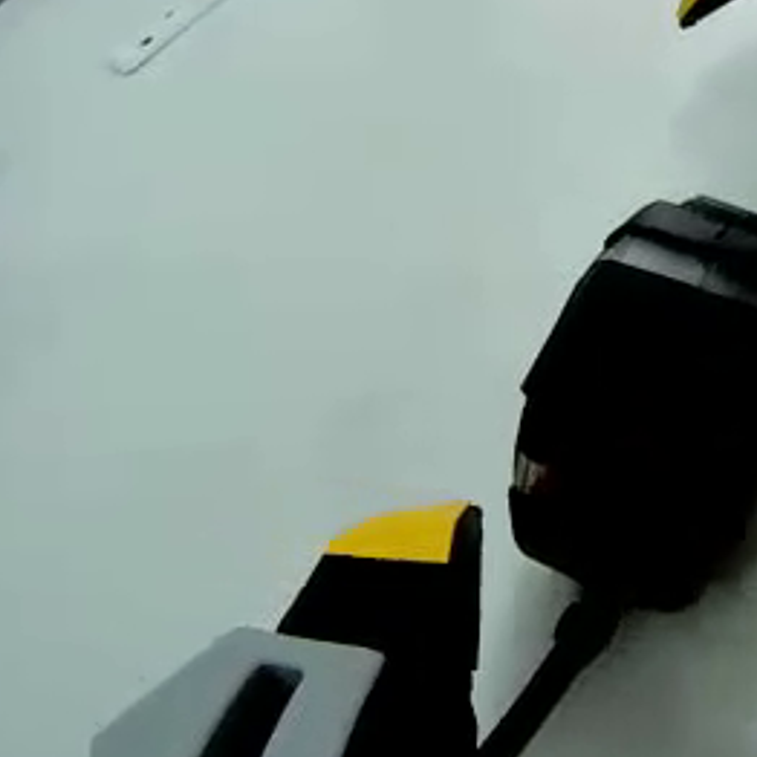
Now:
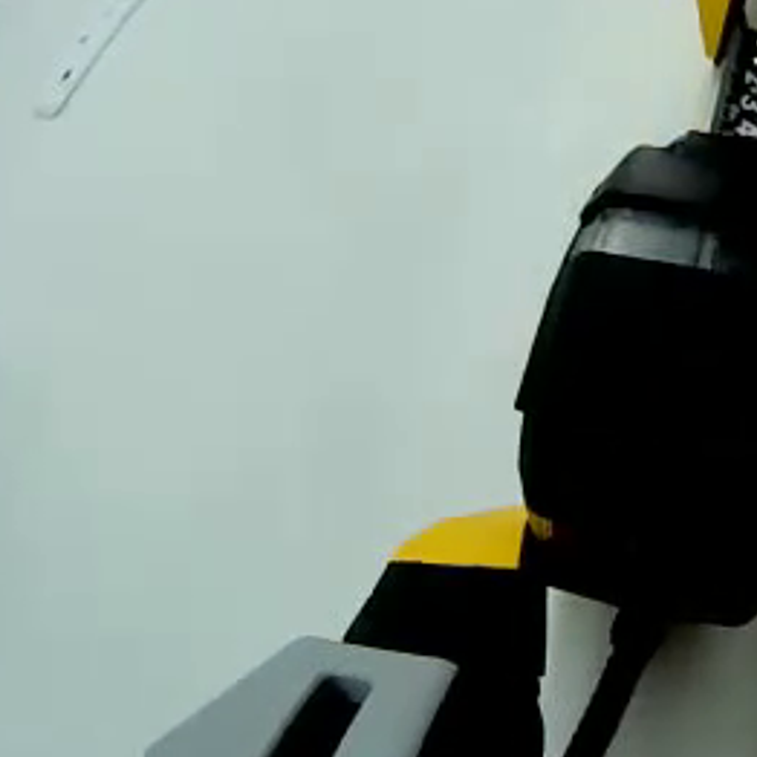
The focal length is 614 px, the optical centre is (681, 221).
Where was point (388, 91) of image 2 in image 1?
[449, 122]
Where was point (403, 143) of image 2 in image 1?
[455, 168]
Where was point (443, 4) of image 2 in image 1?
[510, 59]
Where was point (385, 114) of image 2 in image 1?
[443, 141]
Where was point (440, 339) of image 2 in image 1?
[458, 337]
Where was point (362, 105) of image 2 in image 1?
[423, 130]
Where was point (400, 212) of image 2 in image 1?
[442, 225]
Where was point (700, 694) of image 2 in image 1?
[633, 695]
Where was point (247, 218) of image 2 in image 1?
[299, 202]
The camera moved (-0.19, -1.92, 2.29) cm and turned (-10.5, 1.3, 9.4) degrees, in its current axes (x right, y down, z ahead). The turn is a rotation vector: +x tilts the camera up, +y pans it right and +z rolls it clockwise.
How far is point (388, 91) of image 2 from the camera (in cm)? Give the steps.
Same point in image 1: (449, 122)
Lens distortion: too large to triangulate
Depth ≈ 21.3 cm
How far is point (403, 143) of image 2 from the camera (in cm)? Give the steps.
Same point in image 1: (455, 168)
Lens distortion: too large to triangulate
Depth ≈ 20.0 cm
